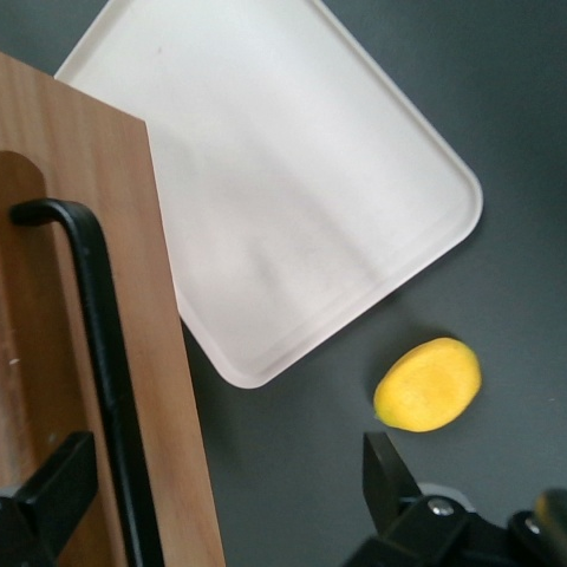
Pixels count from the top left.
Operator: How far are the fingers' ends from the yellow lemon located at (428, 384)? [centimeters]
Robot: I'd put it at 21.9cm.
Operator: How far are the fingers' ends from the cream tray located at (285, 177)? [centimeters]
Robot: I'd put it at 28.3cm.
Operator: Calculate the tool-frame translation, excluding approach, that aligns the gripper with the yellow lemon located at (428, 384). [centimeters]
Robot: Go 13.4cm to the right and 4.1cm down.
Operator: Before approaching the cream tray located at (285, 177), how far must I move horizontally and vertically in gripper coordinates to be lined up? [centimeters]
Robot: Go 3.6cm to the right and 11.3cm up.
